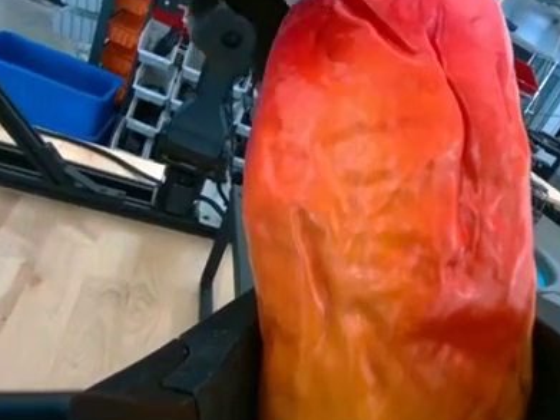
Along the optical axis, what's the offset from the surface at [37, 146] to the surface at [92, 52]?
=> The surface at [92, 52] is 76.9 inches farther back.
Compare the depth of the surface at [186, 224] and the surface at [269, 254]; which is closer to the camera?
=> It looks like the surface at [269, 254] is nearer.
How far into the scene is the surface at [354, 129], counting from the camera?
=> Approximately 2.9 inches.
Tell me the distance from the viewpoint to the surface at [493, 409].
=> About 2.8 inches.
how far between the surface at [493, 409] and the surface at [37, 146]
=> It's about 23.9 inches.
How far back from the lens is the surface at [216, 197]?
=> Looks like 27.1 inches.
